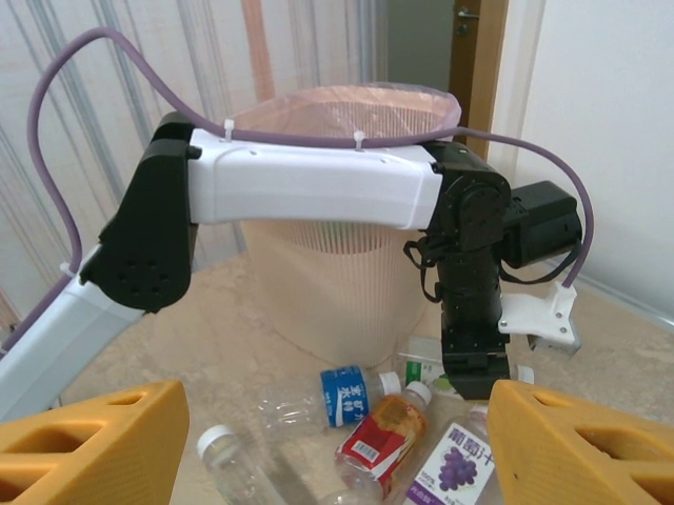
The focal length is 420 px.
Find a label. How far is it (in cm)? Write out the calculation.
Position in the image: (344, 394)
Edge pixels: (340, 368), (350, 423)
Size in pixels = √((350 − 340)² + (423 − 368)²) = 56 px
True size ≈ 5.9 cm
Distance from the camera = focal length × true size / size in pixels = 420 × 5.9 / 56 = 44.2 cm
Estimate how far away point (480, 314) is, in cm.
37.7
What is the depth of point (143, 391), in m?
0.084
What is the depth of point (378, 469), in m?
0.381
